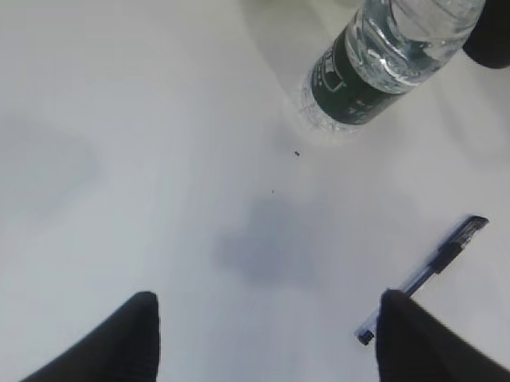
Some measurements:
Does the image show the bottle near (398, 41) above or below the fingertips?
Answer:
above
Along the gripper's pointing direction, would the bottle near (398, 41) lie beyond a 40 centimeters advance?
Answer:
no
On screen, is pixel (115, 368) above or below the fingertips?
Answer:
below
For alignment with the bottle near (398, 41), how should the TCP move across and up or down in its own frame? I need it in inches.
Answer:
2.8 inches right / 2.6 inches up
